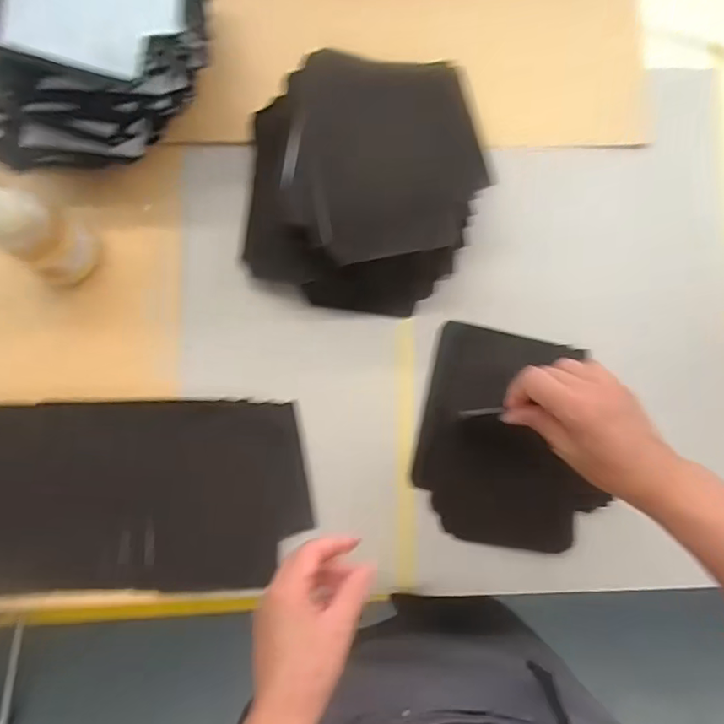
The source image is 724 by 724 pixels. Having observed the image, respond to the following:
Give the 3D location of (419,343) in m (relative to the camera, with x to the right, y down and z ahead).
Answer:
(0.058, -0.019, 0.533)

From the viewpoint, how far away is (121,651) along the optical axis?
132.8cm

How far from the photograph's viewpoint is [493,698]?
1.393 feet

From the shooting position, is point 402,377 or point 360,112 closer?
point 360,112

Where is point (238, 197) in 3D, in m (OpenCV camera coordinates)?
(-0.123, -0.164, 0.532)

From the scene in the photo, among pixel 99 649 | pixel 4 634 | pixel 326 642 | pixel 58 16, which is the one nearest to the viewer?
pixel 326 642

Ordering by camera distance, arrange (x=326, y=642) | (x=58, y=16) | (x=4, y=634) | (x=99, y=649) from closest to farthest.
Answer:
(x=326, y=642) < (x=58, y=16) < (x=4, y=634) < (x=99, y=649)

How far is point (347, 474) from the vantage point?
517 mm

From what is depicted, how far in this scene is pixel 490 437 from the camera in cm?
53.0

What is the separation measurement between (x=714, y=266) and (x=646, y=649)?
0.448m

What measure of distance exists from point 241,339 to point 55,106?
0.251 m

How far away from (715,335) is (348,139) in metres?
0.451

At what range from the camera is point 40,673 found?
1.228 m

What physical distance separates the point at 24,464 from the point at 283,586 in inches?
27.64

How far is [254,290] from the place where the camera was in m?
0.527

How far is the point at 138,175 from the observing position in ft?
1.711

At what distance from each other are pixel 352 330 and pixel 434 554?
22.9cm

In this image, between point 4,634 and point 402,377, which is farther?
point 4,634

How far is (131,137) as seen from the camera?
49.0 cm

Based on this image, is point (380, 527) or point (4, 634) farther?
point (4, 634)

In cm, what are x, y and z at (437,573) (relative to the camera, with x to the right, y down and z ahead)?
(7.1, 19.9, 50.4)

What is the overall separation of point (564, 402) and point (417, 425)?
0.163 m

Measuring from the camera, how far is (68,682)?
4.244ft
